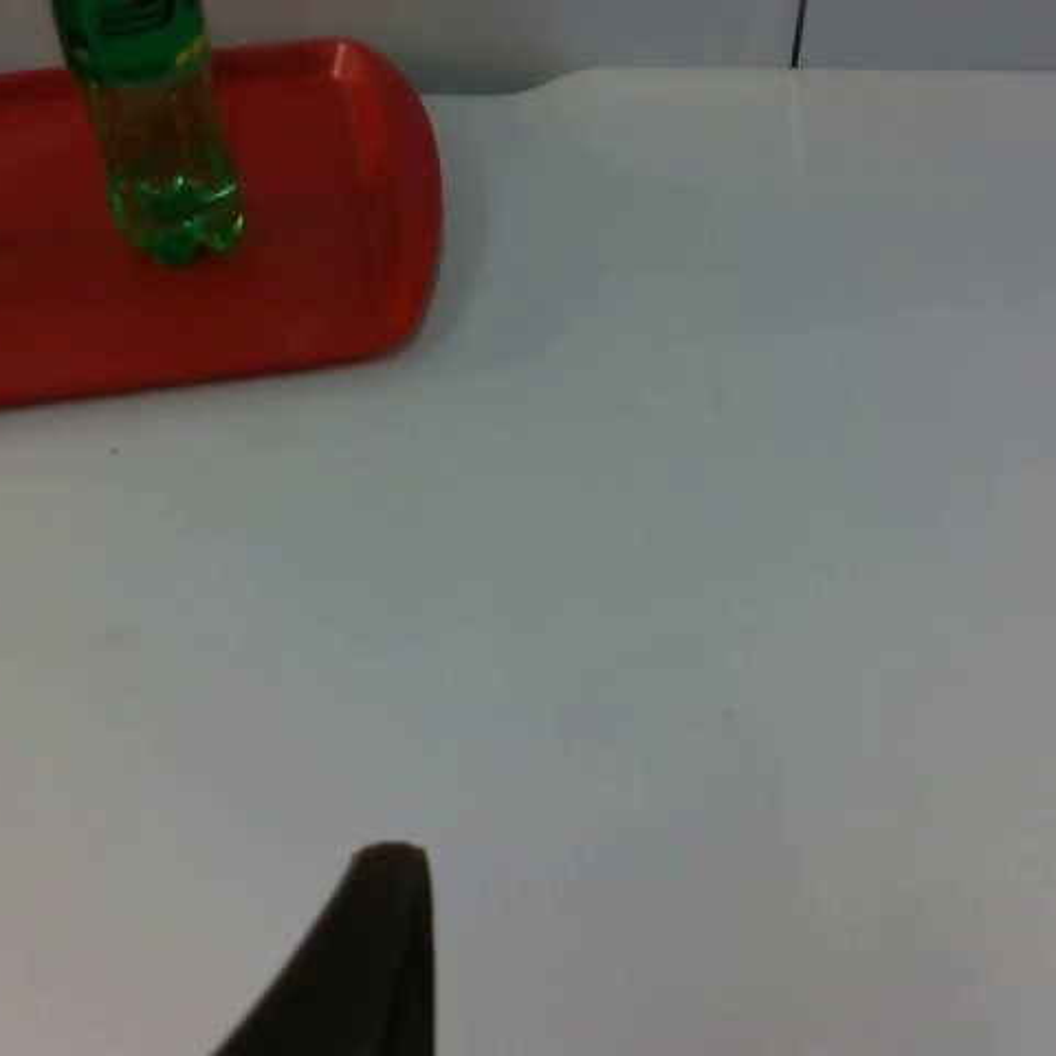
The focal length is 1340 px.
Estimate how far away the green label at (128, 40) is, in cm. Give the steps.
Physical size ~ 5.7 cm
Edges: (62, 40), (205, 40)
Size in the image = 205 - 62 = 143 px
Distance from the camera = focal length * physical size / size in the image = 1340 * 5.7 / 143 = 53.4 cm
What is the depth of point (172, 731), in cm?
47.0
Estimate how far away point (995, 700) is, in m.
0.465
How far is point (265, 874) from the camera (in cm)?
43.3
